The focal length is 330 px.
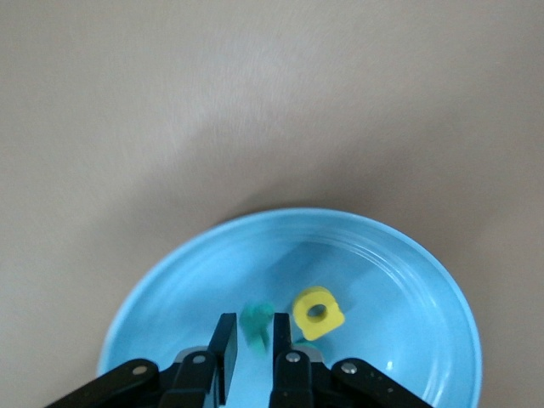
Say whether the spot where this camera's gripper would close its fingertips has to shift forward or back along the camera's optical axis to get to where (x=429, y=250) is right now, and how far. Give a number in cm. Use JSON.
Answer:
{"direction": "forward", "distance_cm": 2.4}

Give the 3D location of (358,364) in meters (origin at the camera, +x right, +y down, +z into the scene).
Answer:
(0.028, 0.053, 0.110)

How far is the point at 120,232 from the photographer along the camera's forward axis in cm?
17.4

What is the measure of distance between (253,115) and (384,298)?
121 millimetres

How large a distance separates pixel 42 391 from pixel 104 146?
5.66 inches

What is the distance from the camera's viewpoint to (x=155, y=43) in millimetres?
159

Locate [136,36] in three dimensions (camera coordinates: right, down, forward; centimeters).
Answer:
(-6.7, -8.3, 15.8)

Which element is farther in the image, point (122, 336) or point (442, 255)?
point (442, 255)

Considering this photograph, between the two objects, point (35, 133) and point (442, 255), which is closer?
point (35, 133)

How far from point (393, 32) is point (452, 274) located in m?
0.139

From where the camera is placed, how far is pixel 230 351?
0.475 feet

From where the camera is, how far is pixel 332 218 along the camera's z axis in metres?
0.161

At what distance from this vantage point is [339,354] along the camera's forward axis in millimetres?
186

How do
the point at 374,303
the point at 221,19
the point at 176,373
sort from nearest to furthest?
the point at 176,373 < the point at 221,19 < the point at 374,303

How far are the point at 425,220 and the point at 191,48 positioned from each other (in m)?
0.154

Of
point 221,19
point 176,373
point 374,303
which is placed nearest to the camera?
point 176,373

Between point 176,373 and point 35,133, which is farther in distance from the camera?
point 35,133

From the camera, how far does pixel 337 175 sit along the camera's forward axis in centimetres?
17.7

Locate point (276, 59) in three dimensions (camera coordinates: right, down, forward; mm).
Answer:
(1, -74, 165)

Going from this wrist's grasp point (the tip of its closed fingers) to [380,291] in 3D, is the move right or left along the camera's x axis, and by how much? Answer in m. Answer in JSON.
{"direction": "right", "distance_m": 0.068}

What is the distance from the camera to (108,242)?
0.174 m

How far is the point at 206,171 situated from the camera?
0.172 metres

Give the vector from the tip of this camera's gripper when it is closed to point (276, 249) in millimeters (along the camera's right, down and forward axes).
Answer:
(11, -41, 7)

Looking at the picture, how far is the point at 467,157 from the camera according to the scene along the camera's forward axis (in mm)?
181

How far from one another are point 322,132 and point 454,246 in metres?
0.102

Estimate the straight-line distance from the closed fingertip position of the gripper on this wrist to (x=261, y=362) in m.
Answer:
0.031

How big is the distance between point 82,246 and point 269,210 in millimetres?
101
